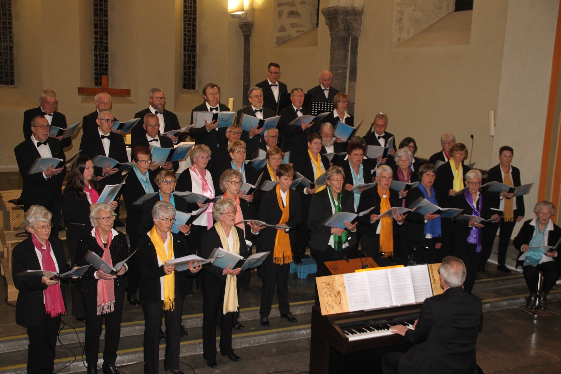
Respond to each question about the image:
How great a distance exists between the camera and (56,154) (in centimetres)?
569

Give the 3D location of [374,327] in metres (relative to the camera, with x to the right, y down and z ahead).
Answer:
(0.71, 1.06, 3.81)

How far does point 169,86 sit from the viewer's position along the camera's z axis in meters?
11.6

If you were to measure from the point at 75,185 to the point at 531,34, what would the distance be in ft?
20.4

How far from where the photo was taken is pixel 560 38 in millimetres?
6914

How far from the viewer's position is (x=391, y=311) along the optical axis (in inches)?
157

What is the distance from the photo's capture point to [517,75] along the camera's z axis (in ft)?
23.3

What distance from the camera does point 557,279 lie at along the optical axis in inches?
241

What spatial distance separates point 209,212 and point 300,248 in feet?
5.44

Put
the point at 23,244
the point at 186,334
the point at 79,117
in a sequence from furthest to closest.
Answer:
1. the point at 79,117
2. the point at 186,334
3. the point at 23,244

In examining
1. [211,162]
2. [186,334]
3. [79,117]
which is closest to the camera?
[186,334]

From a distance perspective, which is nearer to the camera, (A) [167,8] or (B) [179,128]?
(B) [179,128]

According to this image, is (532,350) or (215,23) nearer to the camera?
(532,350)

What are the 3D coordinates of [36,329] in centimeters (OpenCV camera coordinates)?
(-182, 106, 376)

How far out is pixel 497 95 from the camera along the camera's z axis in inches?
292

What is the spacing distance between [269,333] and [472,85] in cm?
515

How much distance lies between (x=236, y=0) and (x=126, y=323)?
30.2ft

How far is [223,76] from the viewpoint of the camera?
40.9ft

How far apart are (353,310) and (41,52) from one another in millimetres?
9292

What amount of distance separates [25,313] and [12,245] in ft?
7.94

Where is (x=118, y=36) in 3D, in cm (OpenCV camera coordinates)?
(-366, -339, 1134)

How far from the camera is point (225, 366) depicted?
4512 mm
